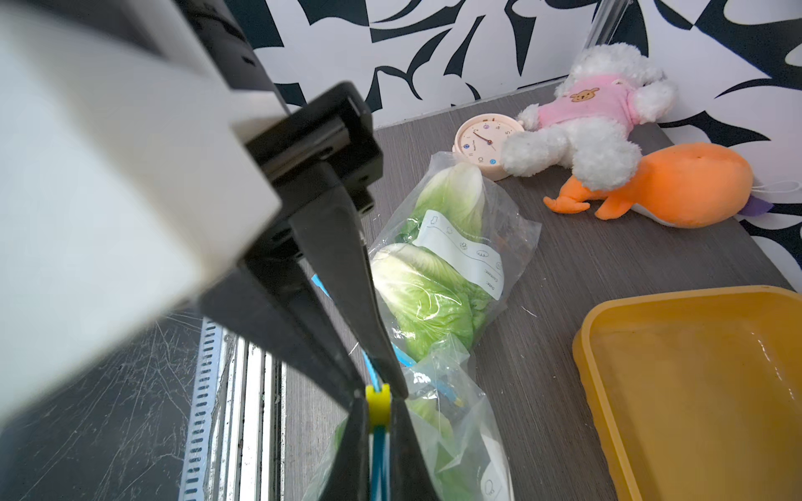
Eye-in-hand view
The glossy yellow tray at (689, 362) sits 44.8 cm from the gripper's fingertips.
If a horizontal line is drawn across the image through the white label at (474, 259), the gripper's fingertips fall below it.
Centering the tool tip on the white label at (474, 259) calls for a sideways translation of 10.8 cm right.
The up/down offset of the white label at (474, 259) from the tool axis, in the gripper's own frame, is 7.7 cm down.
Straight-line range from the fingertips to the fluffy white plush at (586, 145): 44.7 cm.
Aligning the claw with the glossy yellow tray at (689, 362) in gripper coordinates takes 36.6 cm right and 17.5 cm down.
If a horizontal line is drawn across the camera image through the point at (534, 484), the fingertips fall above it.
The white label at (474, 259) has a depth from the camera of 35.2 cm.
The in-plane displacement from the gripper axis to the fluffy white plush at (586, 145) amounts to 27.5 cm right and 3.9 cm up.
